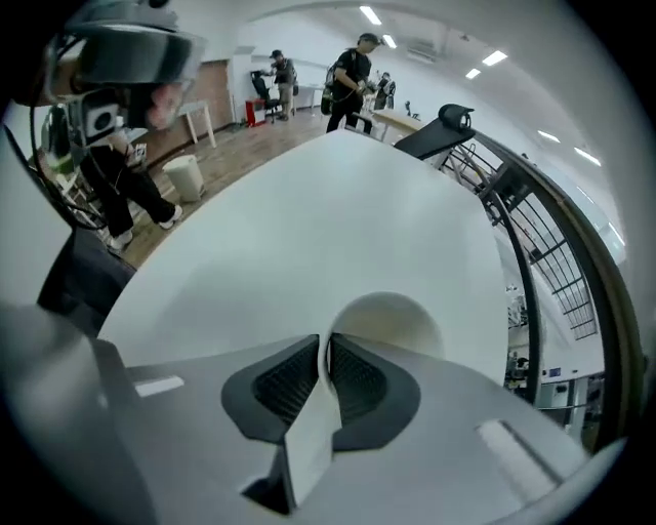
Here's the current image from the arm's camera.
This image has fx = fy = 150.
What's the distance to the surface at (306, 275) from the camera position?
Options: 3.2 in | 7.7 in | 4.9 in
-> 7.7 in
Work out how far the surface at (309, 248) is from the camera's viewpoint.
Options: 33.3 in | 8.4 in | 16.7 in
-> 8.4 in
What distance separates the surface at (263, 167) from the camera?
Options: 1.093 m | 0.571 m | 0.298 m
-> 0.298 m
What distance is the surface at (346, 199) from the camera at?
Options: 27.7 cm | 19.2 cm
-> 27.7 cm
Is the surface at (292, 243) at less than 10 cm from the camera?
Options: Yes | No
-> No
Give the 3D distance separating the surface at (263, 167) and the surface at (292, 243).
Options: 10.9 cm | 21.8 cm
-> 21.8 cm
